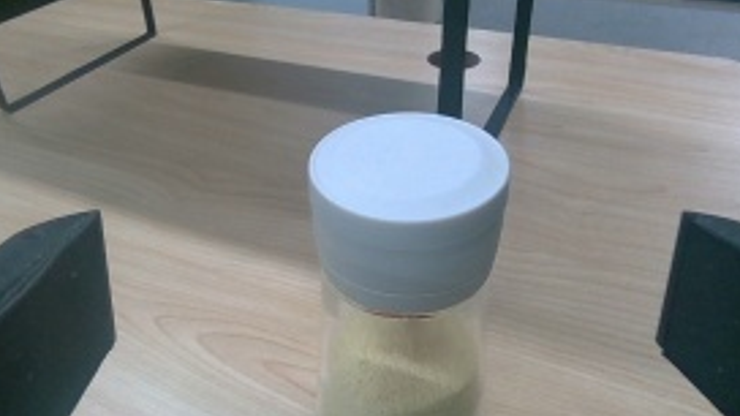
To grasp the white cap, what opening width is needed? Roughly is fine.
The physical width of the white cap comes out to 7 cm.
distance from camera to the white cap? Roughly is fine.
From the look of it, the white cap is 23 cm from the camera.
